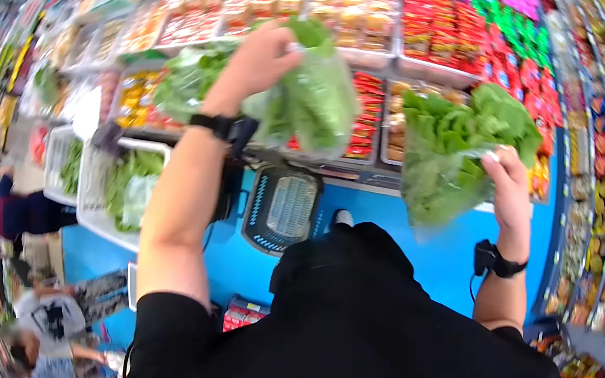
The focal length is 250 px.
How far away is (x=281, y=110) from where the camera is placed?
45.7cm

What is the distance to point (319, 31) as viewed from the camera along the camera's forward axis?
0.53 m

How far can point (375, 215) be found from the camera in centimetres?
157.9

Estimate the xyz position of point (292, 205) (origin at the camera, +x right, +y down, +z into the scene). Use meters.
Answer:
(-0.068, 0.107, 1.667)

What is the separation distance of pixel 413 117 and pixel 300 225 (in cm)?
125.7

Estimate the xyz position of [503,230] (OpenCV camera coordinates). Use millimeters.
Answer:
(318, 74, 308)

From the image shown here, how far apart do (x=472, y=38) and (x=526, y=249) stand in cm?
68.0

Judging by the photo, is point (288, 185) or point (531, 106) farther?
point (288, 185)

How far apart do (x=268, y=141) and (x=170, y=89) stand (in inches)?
18.21

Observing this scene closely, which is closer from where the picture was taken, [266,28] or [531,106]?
[266,28]

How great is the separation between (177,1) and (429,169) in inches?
41.24

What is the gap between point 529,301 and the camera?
1455 mm

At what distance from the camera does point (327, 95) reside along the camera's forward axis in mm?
436

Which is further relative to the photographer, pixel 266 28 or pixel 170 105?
pixel 170 105

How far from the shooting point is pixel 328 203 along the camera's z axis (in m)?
1.65

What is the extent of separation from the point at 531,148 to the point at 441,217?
28.6 centimetres

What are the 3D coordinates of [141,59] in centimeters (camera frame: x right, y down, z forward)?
(-75.9, -58.0, 88.6)

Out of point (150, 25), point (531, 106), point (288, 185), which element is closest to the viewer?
point (531, 106)

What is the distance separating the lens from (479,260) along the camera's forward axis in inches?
13.91

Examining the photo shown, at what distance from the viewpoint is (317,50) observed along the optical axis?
0.39 meters

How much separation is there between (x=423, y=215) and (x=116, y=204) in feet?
4.17

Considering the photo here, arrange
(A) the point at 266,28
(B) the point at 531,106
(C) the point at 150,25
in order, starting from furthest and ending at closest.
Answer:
1. (C) the point at 150,25
2. (B) the point at 531,106
3. (A) the point at 266,28

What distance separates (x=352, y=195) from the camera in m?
1.64
